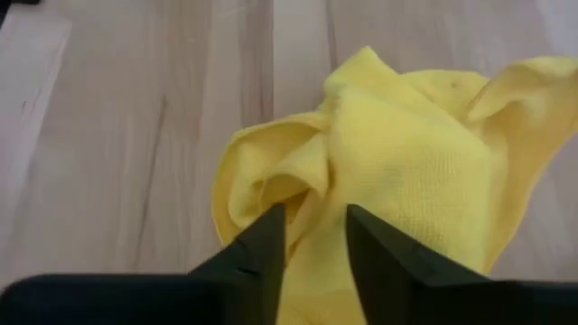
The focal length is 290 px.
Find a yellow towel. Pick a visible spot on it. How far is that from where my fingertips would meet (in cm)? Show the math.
Where the fingertips would meet: pixel (319, 213), depth ≈ 10.9 cm
Yellow towel: pixel (426, 145), depth ≈ 11.6 cm
Ahead = object depth − fingertip depth = 11.6 − 10.9 = 0.7 cm
Right of the fingertips ≈ 4.3 cm
Down from the fingertips ≈ -2.6 cm
Total distance = √(ahead² + right² + down²) = √(0.7² + 4.3² + (-2.6)²) = 5.1 cm
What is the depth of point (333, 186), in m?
0.116
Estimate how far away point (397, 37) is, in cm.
22.4
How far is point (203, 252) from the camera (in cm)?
15.6
